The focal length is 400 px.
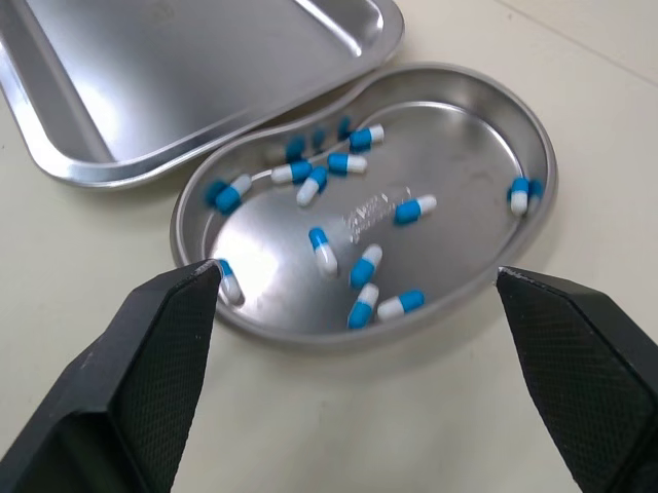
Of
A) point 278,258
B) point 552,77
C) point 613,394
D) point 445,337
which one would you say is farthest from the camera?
point 552,77

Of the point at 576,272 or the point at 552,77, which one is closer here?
the point at 576,272

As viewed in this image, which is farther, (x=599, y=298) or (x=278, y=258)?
(x=278, y=258)

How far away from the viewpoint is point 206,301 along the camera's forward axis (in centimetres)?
9.2

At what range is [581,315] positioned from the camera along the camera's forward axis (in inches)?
2.75

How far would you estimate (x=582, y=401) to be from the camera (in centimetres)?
7.0

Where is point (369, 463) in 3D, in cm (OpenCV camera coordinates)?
(1.4, 7.5, 13.9)

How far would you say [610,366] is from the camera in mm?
63

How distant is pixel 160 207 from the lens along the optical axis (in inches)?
7.81

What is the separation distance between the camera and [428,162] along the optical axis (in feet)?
0.679

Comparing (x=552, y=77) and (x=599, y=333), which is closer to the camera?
(x=599, y=333)

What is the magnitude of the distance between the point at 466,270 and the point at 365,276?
0.046 m

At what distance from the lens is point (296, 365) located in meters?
0.158

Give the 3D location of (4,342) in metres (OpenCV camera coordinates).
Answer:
(-0.140, 0.040, 0.170)

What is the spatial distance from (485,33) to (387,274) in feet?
0.624

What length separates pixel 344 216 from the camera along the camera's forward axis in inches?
7.62

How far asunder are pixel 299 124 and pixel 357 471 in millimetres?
148

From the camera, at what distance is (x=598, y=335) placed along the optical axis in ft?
0.215

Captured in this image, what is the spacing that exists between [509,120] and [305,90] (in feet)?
0.343

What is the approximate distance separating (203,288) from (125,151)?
164 millimetres

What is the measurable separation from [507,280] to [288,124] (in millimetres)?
130

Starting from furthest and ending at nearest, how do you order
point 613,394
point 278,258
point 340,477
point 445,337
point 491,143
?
1. point 491,143
2. point 278,258
3. point 445,337
4. point 340,477
5. point 613,394

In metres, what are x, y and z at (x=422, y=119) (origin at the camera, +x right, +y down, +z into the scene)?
(0.050, -0.071, 0.219)
